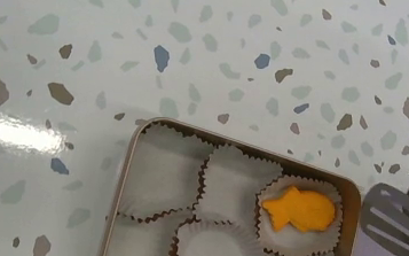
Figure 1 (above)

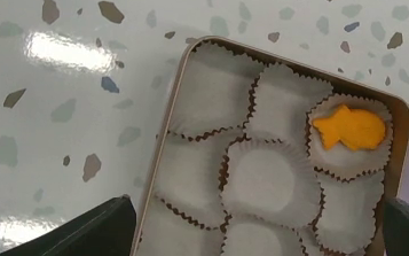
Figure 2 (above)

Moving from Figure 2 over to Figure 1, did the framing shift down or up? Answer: Up
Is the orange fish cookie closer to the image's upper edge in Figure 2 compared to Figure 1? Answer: Yes
